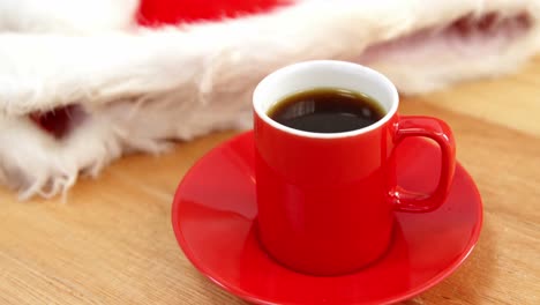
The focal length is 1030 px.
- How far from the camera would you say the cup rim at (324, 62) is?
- 45.2cm
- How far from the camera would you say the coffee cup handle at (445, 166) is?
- 43.4cm
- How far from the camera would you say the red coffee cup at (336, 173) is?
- 41.7cm
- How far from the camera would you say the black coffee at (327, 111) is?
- 44.4cm
